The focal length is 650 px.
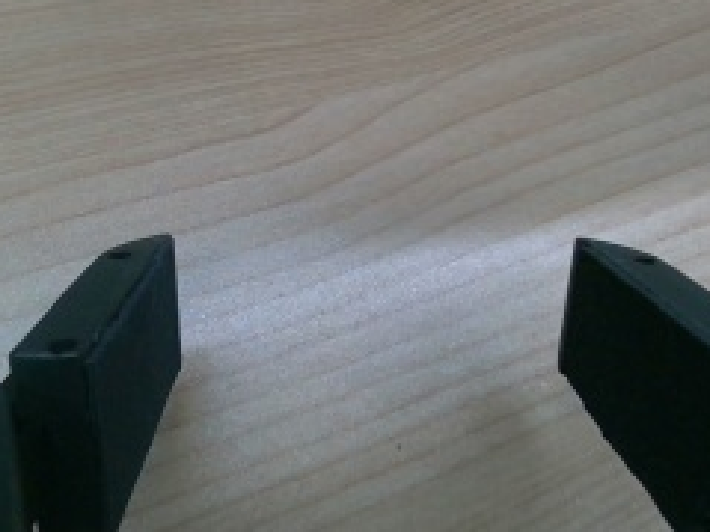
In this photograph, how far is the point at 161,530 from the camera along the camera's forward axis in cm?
10.3

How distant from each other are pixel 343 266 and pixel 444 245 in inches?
0.84

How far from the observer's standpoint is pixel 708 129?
15.5cm

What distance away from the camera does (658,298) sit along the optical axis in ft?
0.270

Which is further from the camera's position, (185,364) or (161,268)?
(185,364)

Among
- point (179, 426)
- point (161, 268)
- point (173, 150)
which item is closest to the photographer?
point (161, 268)

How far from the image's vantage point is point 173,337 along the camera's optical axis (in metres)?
0.102

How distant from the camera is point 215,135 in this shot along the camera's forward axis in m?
0.137

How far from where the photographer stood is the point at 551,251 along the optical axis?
13.5 centimetres

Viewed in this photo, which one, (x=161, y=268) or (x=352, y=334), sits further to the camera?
(x=352, y=334)

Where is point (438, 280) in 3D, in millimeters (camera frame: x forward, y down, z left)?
(129, 3, -16)

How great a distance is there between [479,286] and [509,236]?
0.045 ft

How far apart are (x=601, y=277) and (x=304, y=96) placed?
0.080 m

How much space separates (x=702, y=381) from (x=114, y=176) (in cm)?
10.8

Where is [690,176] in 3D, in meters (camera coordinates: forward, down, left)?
(0.149, -0.020, -0.075)

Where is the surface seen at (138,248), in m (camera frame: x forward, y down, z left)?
(0.089, -0.003, 0.031)

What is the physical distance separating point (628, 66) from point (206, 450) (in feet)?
0.436

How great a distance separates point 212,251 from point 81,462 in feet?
0.207

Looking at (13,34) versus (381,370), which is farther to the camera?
(13,34)

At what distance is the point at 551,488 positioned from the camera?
0.374 ft

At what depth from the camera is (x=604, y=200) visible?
0.143m

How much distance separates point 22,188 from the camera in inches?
4.93

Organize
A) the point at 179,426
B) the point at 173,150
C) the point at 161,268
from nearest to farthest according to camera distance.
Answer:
the point at 161,268 < the point at 179,426 < the point at 173,150
